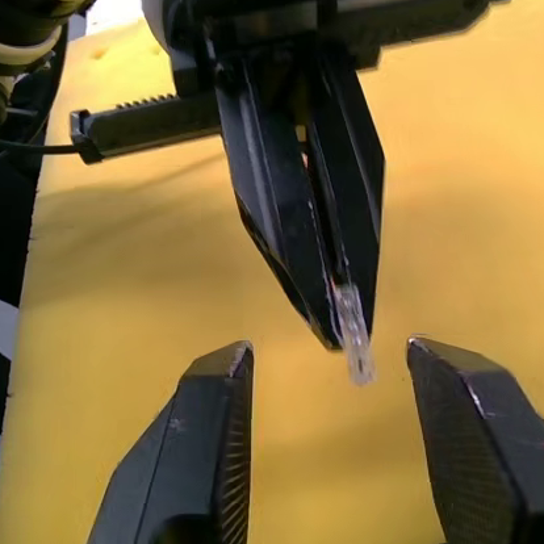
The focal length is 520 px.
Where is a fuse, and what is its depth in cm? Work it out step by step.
Location: (354, 333)
Endpoints: (346, 284), (363, 384)
Size in pixels = √((363 - 346)² + (384 - 284)²) = 101 px
Actual size ≈ 1.9 cm
Distance from the camera = focal length · actual size / size in pixels = 520 · 1.9 / 101 = 9.8 cm
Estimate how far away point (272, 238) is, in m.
0.102
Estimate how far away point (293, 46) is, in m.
0.117
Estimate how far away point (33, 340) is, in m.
0.293
